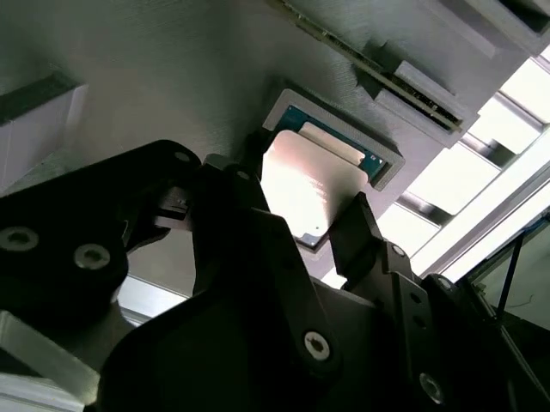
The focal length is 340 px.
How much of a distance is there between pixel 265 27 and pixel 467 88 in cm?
8.1

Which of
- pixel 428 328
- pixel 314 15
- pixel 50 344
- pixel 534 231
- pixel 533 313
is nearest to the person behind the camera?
pixel 50 344

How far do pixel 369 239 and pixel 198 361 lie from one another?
0.086 meters

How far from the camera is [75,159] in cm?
15.2

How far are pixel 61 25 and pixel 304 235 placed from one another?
126 millimetres

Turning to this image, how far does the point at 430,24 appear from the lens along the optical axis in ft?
0.394

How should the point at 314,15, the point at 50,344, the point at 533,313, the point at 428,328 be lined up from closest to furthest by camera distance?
the point at 50,344 → the point at 428,328 → the point at 314,15 → the point at 533,313

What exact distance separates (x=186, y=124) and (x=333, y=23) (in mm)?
69

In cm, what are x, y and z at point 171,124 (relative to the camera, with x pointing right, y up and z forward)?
(-4.3, 3.3, 14.2)

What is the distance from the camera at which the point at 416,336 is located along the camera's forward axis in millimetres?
79

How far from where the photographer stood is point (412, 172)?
15.2cm

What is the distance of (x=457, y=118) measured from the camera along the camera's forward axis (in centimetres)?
11.5

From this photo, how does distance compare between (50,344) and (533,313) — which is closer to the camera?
(50,344)

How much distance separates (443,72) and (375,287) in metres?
0.086

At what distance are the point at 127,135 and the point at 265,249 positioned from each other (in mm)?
96

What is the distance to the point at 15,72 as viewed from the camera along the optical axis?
0.131 metres

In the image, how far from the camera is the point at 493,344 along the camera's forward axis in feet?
0.294

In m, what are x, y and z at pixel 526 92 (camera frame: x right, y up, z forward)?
(0.105, 0.046, 0.140)

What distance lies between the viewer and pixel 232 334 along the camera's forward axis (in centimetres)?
6.8

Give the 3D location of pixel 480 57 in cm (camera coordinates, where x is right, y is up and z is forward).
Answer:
(7.7, 5.4, 12.6)

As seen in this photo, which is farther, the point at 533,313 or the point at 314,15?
the point at 533,313

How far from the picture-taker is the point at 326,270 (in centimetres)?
18.8

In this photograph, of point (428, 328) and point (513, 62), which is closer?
point (428, 328)
